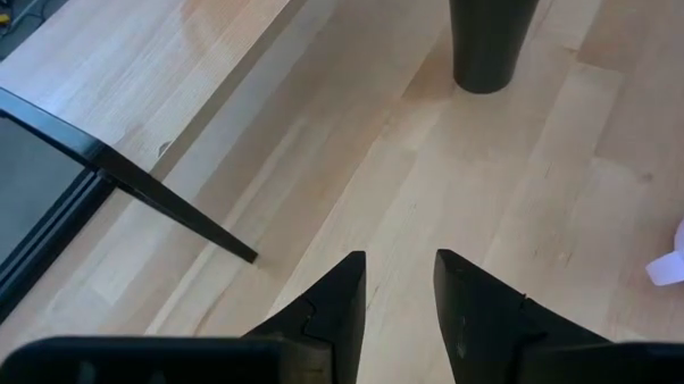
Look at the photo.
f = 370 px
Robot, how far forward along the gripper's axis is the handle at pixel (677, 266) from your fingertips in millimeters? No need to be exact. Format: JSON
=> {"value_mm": 101}
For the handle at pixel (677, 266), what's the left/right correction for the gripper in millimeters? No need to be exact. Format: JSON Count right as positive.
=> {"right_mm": 180}
